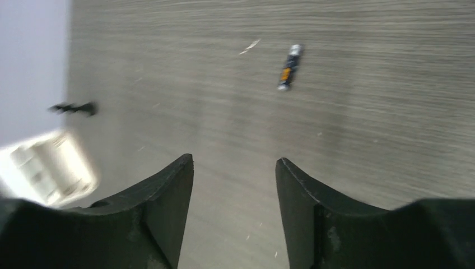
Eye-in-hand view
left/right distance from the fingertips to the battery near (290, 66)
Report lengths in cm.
5.0 cm right

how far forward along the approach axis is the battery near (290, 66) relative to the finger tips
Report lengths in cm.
10.8 cm

